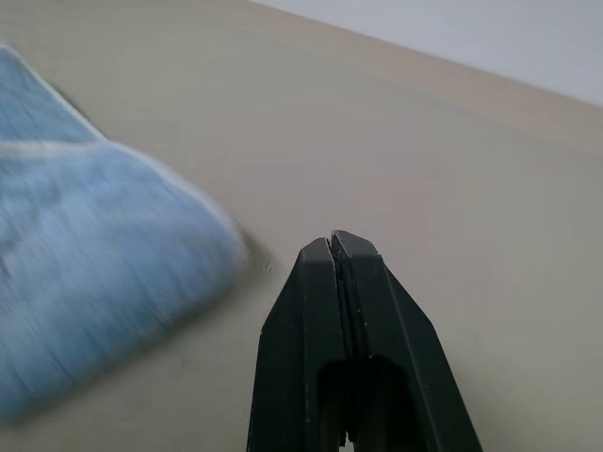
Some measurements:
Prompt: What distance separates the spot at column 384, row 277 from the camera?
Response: Maybe 72 millimeters.

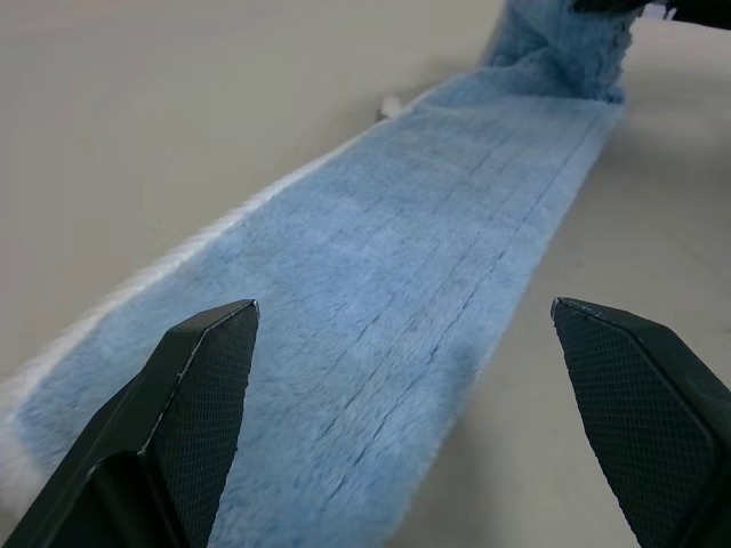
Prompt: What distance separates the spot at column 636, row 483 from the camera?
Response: Maybe 71 millimeters.

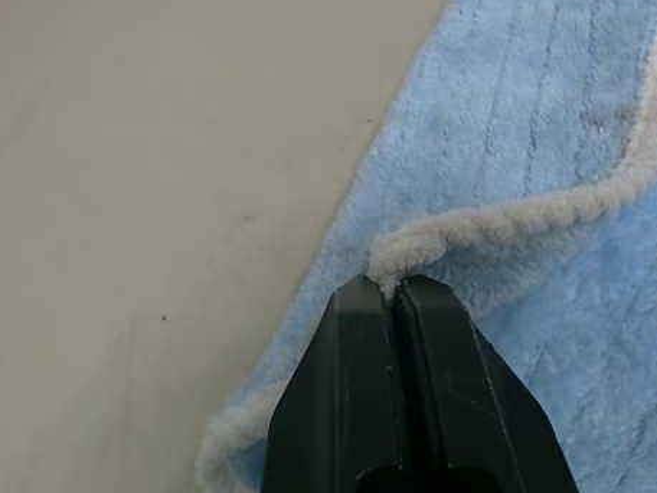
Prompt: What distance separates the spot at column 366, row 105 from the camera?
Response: Maybe 161 millimeters.

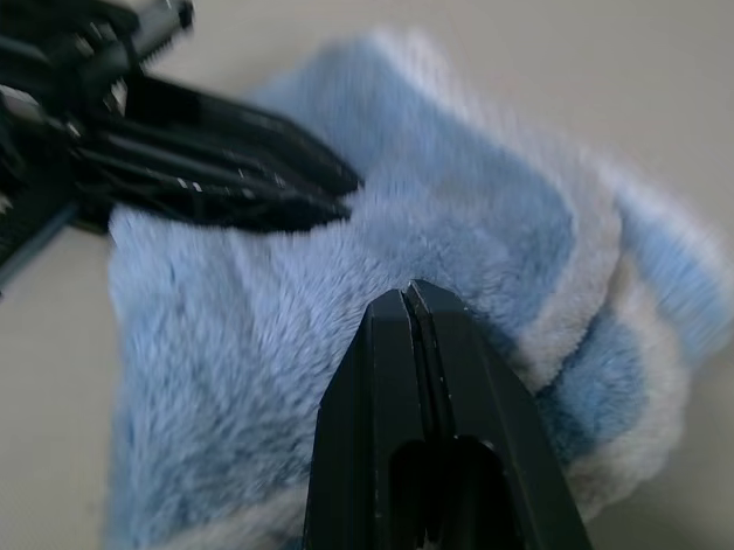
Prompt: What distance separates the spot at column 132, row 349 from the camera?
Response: Maybe 96 millimeters.

